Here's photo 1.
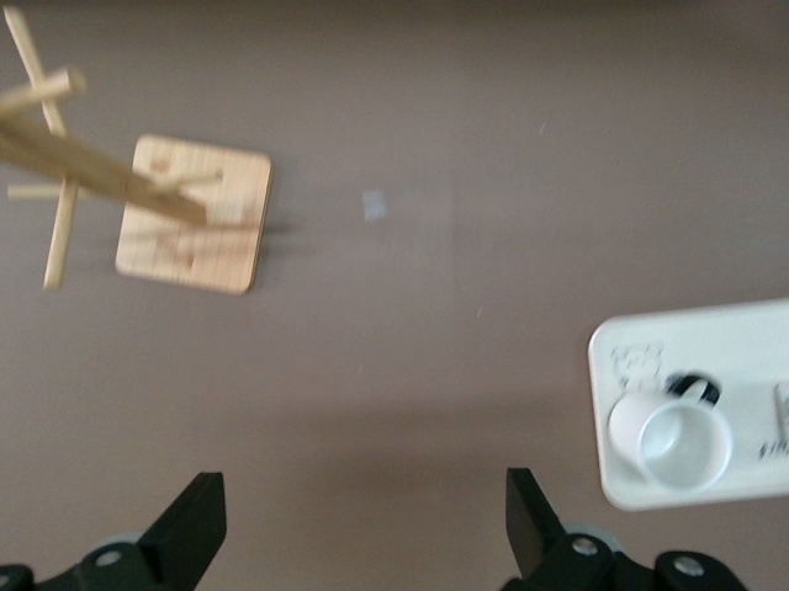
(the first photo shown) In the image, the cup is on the right.
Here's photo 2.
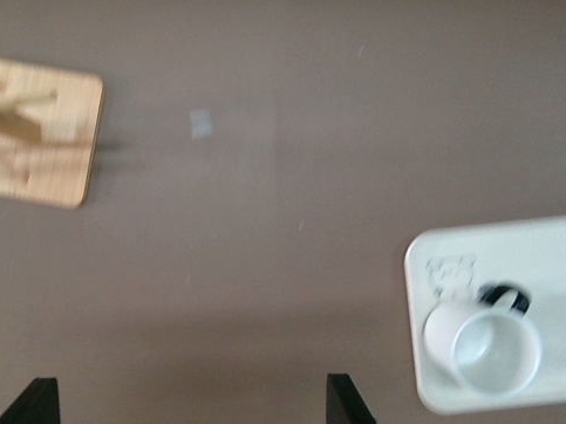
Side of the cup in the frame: right.
